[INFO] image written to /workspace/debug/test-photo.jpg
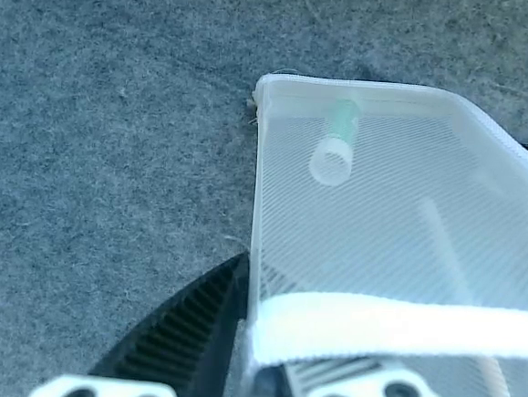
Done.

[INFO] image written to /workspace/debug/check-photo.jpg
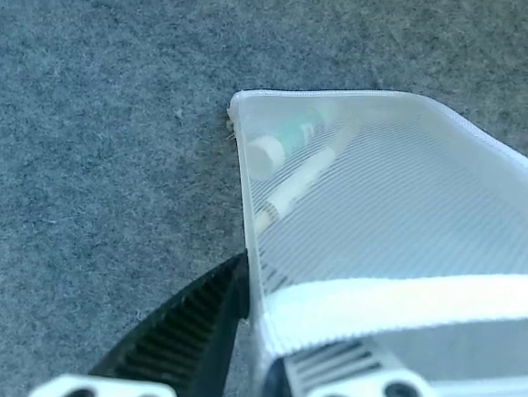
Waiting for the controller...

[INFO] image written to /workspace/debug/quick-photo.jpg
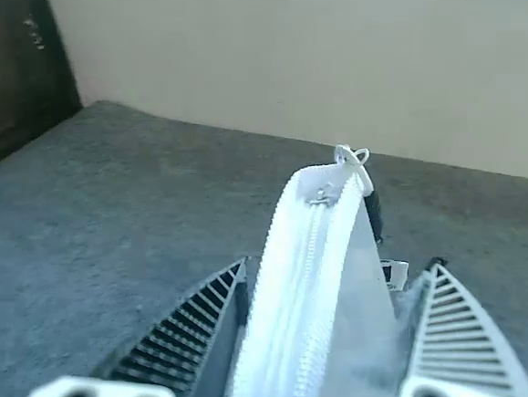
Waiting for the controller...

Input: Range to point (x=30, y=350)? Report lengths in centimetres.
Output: 32.0
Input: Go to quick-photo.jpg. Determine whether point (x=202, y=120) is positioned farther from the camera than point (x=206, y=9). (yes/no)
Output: Yes.
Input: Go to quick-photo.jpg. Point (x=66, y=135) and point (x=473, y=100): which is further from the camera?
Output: point (x=66, y=135)
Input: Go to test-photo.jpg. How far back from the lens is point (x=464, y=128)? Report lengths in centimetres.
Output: 24.6
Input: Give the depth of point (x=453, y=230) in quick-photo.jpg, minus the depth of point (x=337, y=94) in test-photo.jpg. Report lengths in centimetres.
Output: 18.5
